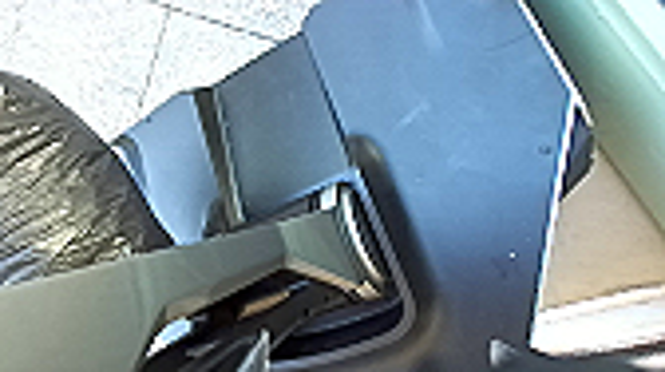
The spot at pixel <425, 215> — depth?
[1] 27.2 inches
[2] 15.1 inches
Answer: [2]
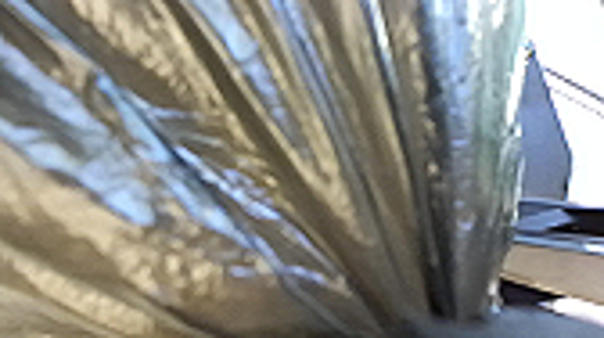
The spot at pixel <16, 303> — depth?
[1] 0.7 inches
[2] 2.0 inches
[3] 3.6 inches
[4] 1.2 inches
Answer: [3]
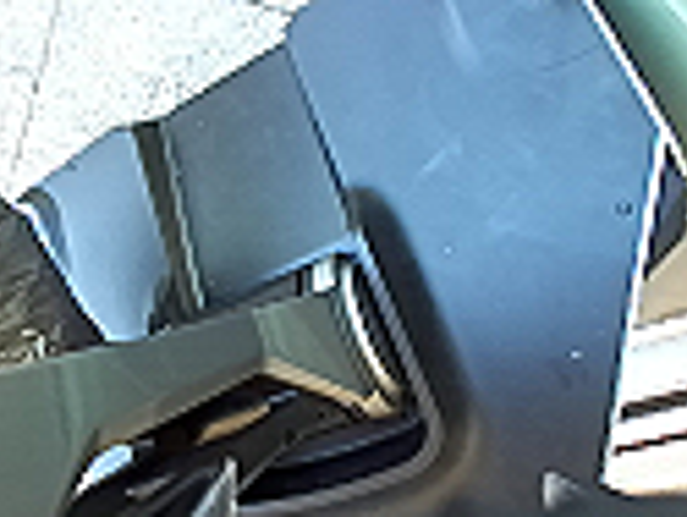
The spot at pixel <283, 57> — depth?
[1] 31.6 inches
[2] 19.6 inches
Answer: [2]
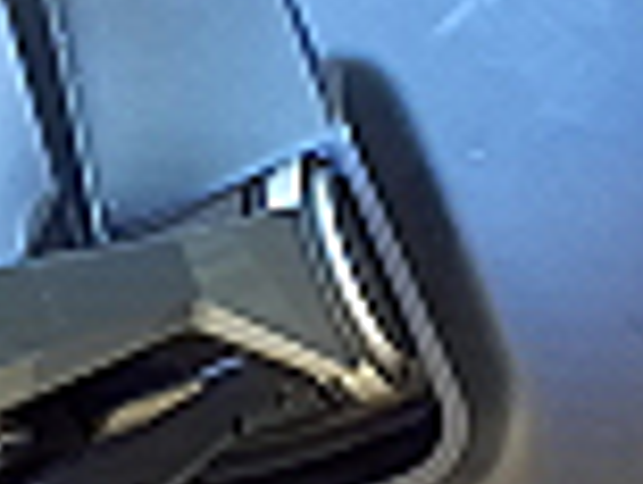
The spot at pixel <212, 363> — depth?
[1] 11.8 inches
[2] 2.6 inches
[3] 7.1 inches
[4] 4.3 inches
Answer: [1]
